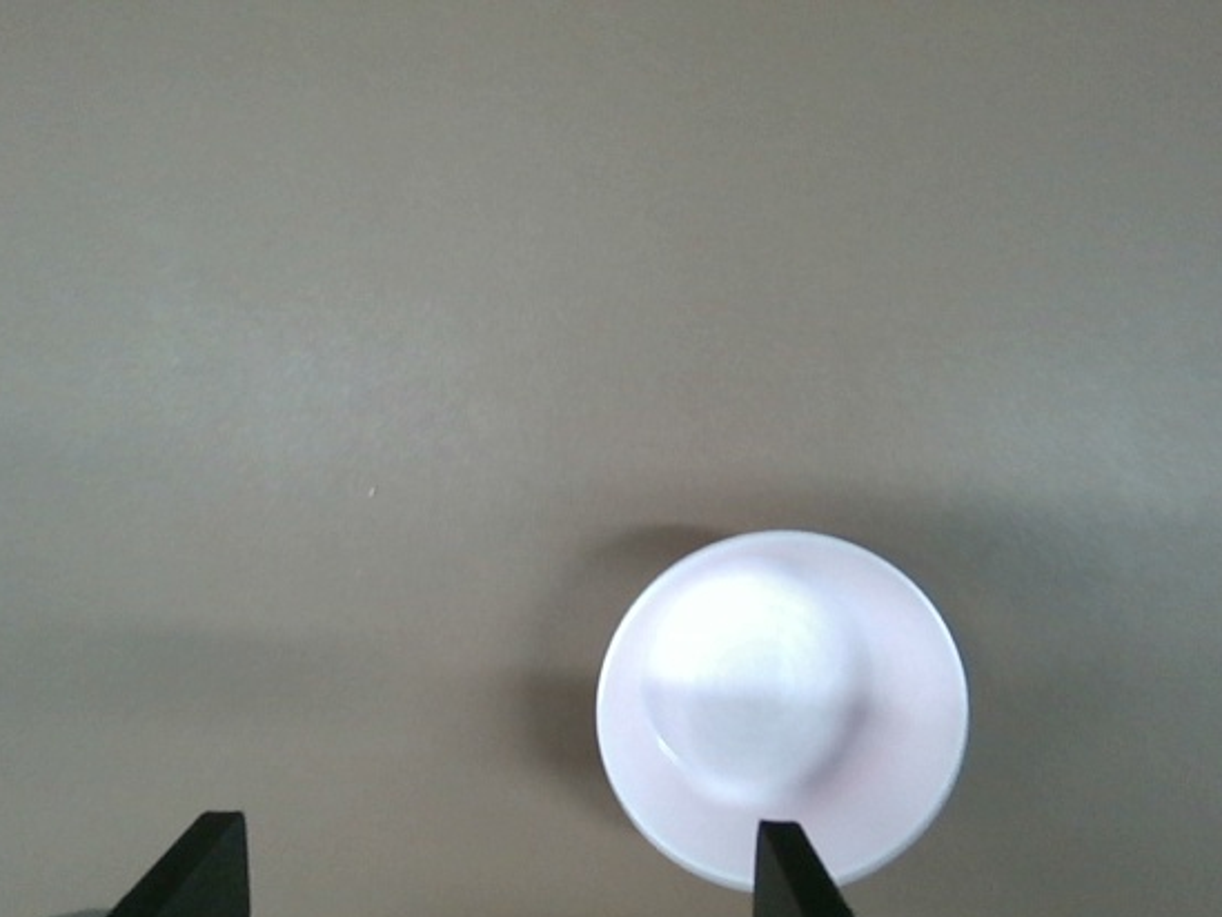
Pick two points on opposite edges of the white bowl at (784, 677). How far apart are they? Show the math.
Real size ~ 12.1 cm
Edges: (600, 724), (963, 692)
Apparent size = sqrt((963 - 600)**2 + (724 - 692)**2) = 364 px
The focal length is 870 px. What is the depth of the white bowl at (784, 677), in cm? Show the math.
Depth = focal length * real size / apparent size = 870 * 12.1 / 364 = 28.9 cm
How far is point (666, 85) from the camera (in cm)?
30.8
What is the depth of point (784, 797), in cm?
31.8
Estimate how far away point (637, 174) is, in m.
0.31
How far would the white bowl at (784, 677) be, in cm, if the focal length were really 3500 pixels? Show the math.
Depth = focal length * real size / apparent size = 3500 * 12.1 / 364 = 116.3 cm
